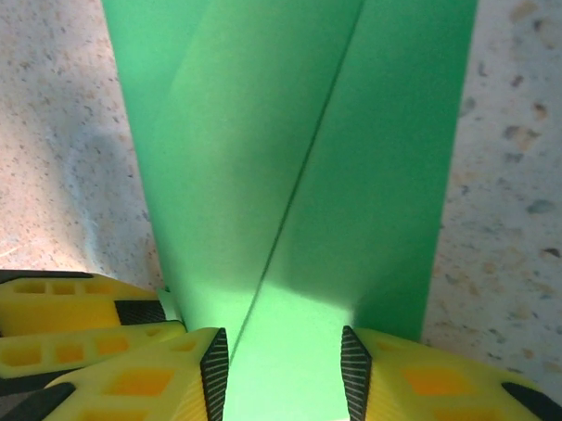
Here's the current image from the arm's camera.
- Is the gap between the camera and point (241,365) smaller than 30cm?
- yep
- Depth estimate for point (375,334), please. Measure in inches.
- approximately 3.3in
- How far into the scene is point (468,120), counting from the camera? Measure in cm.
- approximately 6.2cm
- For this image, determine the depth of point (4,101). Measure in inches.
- approximately 7.3in
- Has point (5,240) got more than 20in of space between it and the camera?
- nope
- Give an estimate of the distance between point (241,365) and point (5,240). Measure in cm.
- approximately 25.4cm
